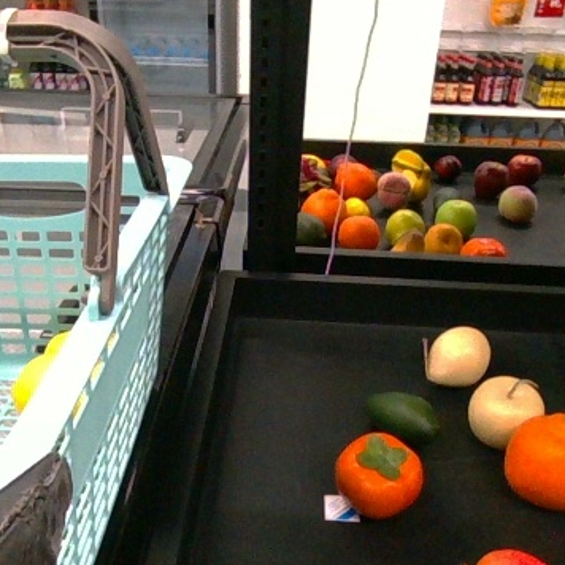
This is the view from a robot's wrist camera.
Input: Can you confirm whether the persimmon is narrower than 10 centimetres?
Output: yes
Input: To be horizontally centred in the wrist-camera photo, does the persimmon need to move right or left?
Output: left
